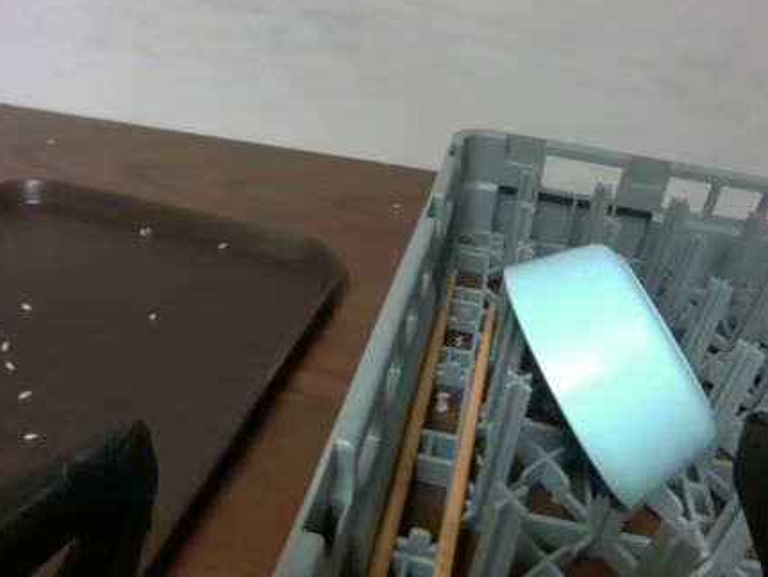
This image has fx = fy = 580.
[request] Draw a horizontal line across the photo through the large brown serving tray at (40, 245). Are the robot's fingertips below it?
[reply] yes
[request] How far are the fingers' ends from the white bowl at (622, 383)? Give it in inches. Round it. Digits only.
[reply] 5
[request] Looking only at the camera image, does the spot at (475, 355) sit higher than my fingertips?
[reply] yes
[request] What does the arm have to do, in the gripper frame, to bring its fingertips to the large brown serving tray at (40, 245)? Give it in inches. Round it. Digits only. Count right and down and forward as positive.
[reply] -11, 4, 12
